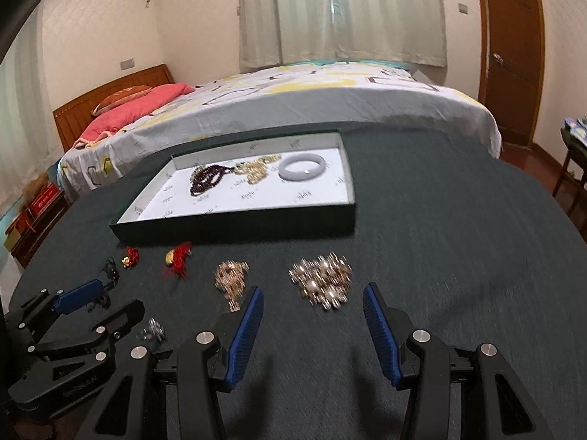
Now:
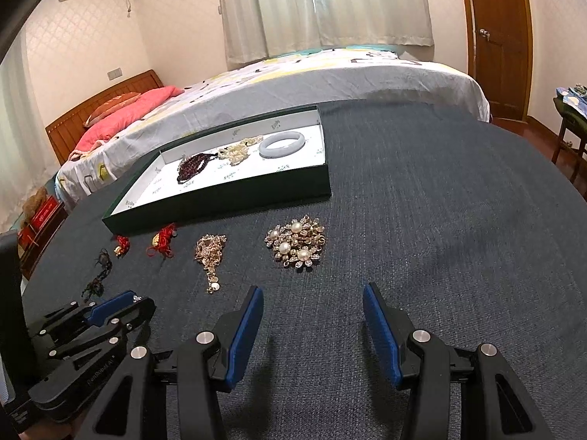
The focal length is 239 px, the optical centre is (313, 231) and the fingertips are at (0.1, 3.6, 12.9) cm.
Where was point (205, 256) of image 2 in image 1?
[226, 285]
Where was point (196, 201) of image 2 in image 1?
[214, 222]
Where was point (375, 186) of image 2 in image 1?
[397, 223]
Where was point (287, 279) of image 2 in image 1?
[314, 317]
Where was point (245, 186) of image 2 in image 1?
[268, 214]
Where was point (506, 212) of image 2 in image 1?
[516, 258]
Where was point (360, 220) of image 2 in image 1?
[384, 261]
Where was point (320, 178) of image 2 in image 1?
[346, 214]
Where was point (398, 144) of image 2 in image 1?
[417, 177]
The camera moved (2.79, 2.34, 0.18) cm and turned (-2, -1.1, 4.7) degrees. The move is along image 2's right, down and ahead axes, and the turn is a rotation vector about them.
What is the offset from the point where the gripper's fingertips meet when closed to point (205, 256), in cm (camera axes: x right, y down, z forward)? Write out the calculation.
Match in image 1: (226, 285)
Lens distortion: too large to triangulate
Depth by eye ≈ 19.9 cm
Right of the camera ≈ -9.8 cm
Down from the camera ≈ 2.2 cm
Offset = (right, down, depth) - fingertips = (-9.8, 2.2, 19.9) - (0.1, 3.6, 12.9) = (-9.9, -1.4, 7.0) cm
Would closing now pinch that exact spot? no
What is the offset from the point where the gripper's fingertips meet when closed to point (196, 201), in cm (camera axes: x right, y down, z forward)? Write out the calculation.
Match in image 1: (214, 222)
Lens distortion: too large to triangulate
Depth by eye ≈ 23.1 cm
Right of the camera ≈ -12.5 cm
Down from the camera ≈ -3.3 cm
Offset = (right, down, depth) - fingertips = (-12.5, -3.3, 23.1) - (0.1, 3.6, 12.9) = (-12.6, -6.9, 10.2) cm
Would closing now pinch that exact spot? no
